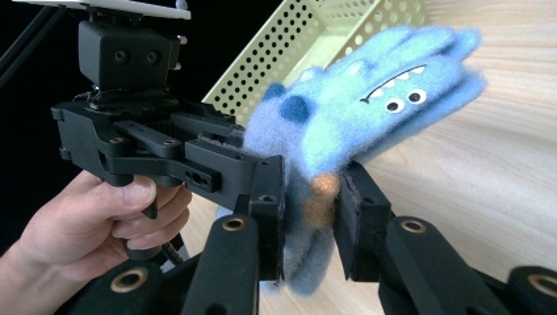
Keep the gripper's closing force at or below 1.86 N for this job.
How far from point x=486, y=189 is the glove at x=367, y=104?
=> ~165mm
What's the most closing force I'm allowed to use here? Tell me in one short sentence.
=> The closing force limit is 1.86 N.
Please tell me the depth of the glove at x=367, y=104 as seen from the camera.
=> ~90mm
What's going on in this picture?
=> A black gripper is holding a fuzzy blue glove-like item with a cartoon face above a light wooden surface, with a pale perforated basket behind it and a person's hand holding a black device on the left.
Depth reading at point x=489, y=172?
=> ~202mm
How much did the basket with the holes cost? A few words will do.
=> Can't tell from a photo.
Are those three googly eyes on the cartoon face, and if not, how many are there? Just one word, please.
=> Two
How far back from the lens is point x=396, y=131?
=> ~90mm
